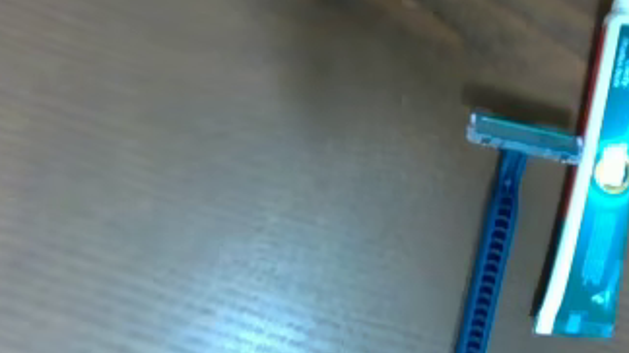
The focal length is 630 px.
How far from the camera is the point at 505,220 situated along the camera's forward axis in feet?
0.778

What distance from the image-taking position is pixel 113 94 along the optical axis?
9.89 inches

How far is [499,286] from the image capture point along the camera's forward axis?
24.0 centimetres

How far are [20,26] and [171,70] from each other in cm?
5.7

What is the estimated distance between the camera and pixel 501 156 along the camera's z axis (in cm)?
24.0

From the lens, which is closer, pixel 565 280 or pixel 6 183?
pixel 565 280

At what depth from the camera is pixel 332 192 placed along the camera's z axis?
24.8 centimetres

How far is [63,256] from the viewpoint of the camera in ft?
0.846

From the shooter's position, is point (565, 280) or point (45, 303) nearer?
point (565, 280)

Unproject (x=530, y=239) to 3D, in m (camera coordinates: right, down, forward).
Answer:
(0.087, 0.025, 0.243)

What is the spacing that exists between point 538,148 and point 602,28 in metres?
0.052

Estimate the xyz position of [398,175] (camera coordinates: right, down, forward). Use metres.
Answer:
(0.034, 0.000, 0.245)

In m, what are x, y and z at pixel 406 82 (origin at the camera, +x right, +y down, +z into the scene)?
(0.036, -0.036, 0.242)

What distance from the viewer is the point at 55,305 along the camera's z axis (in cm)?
26.0

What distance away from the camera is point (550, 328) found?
23.9cm

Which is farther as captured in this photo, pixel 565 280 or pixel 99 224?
pixel 99 224

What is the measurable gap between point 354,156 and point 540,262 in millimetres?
86

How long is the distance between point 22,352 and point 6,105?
95 millimetres

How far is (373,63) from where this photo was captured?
0.243m

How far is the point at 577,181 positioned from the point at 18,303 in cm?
22.0
